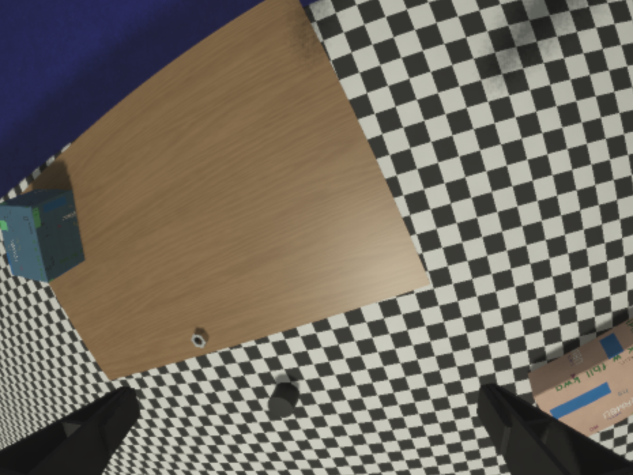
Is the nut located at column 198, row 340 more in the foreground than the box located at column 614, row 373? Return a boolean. False
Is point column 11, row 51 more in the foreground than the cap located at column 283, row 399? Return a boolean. False
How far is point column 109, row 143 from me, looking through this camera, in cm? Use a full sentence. Seen from the camera, point column 109, row 143 lies at a depth of 32 cm.
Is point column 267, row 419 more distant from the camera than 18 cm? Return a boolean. True
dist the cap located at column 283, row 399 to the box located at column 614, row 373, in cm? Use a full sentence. The Euclidean distance from the cap located at column 283, row 399 to the box located at column 614, row 373 measures 26 cm.
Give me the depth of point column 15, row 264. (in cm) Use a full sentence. From the lens, point column 15, row 264 is about 33 cm away.
